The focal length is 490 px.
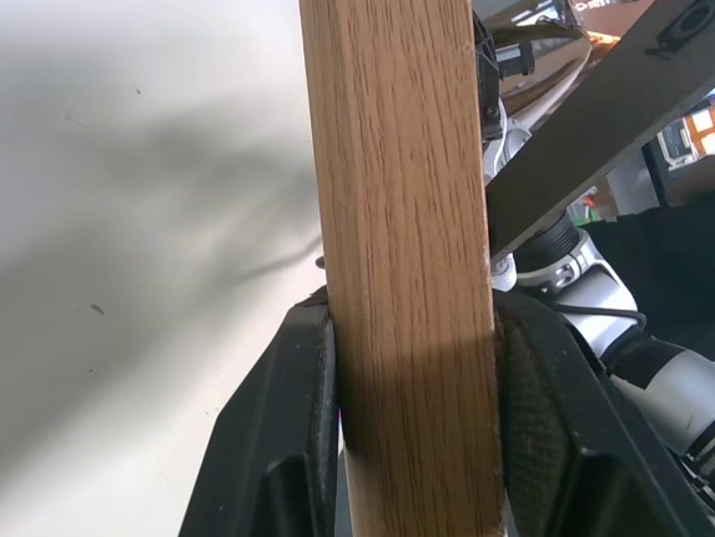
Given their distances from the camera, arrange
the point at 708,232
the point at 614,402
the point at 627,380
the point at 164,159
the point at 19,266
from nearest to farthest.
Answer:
1. the point at 614,402
2. the point at 19,266
3. the point at 164,159
4. the point at 627,380
5. the point at 708,232

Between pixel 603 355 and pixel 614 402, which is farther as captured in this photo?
pixel 603 355

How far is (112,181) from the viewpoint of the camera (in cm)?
23.1

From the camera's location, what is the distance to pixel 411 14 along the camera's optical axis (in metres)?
0.078

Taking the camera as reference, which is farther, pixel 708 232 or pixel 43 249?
pixel 708 232

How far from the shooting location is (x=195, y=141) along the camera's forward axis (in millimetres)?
288

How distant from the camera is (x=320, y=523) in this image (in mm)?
64

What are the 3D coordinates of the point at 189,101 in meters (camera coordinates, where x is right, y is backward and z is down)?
(-0.100, -0.292, -0.099)

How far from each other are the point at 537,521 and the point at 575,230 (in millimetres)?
322

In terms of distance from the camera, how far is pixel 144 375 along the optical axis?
0.709 ft

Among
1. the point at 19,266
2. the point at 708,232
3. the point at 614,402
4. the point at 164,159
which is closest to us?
the point at 614,402

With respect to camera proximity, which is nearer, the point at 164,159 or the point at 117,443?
the point at 117,443

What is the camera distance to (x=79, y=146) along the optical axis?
0.220 meters

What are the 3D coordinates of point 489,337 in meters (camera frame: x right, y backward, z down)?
(0.020, -0.076, 0.011)

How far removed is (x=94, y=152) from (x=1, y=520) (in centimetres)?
15.0

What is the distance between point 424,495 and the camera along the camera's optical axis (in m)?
0.080

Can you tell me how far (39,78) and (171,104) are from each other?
0.075 metres

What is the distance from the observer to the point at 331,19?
3.13 inches

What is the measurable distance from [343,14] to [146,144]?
209mm

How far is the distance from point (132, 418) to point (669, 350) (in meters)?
0.337

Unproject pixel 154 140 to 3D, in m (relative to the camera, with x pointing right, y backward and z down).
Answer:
(-0.108, -0.261, -0.068)

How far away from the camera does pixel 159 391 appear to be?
0.722 feet
